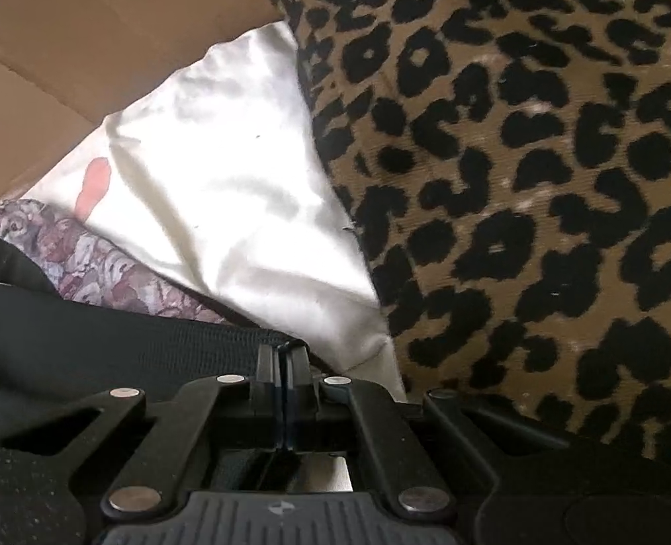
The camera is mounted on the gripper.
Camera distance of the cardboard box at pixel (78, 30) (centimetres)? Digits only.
33.7
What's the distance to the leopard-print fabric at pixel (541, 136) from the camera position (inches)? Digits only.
5.7
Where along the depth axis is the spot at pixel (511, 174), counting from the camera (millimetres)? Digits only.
150
